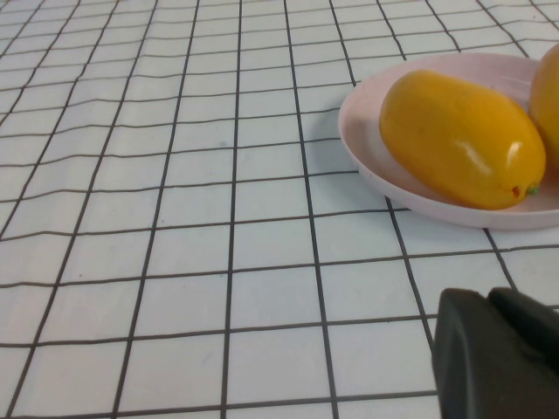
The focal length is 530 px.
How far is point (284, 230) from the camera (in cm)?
31.4
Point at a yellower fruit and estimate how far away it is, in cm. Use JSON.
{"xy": [463, 137], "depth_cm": 28.4}
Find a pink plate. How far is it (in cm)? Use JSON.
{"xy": [505, 73], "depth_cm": 40.0}
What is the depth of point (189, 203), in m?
0.342
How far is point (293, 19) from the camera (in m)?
0.542
